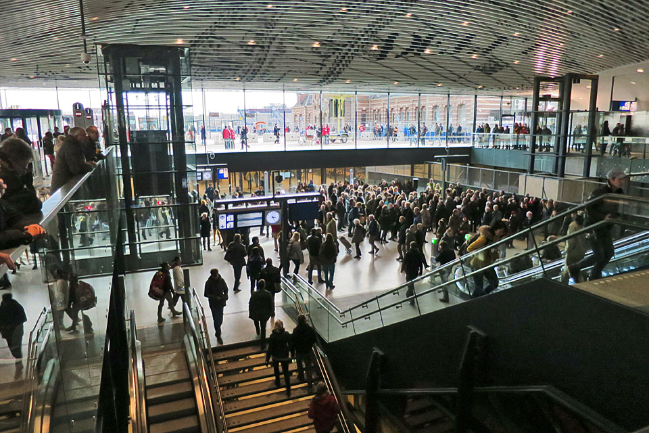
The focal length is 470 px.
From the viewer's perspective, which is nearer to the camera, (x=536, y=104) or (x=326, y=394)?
(x=326, y=394)

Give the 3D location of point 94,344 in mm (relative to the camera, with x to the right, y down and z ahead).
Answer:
(-1983, 1101, 4070)

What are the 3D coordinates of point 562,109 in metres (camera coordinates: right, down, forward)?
(10.26, -4.60, 20.34)

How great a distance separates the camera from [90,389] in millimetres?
3633

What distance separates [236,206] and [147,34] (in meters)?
5.64

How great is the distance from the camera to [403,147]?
89.8 ft

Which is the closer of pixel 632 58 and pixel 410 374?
pixel 410 374

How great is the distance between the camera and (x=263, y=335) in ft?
29.7

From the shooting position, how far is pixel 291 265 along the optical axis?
14.2m

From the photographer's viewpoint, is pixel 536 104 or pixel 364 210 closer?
pixel 364 210

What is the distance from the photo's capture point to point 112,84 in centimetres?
1022

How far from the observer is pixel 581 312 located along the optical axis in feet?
15.4

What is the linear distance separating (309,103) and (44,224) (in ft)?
94.7

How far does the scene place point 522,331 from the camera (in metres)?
5.43

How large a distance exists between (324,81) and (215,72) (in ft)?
19.1

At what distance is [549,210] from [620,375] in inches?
418

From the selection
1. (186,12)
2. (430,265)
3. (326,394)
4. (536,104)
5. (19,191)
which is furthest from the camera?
(536,104)

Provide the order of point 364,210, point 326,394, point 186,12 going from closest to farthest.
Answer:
point 326,394, point 186,12, point 364,210

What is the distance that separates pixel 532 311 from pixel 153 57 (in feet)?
29.9

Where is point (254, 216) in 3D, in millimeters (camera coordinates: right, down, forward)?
(-1662, 8, 11195)

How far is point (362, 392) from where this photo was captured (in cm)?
838

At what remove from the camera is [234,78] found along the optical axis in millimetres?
21203

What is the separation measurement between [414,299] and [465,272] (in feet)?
3.28
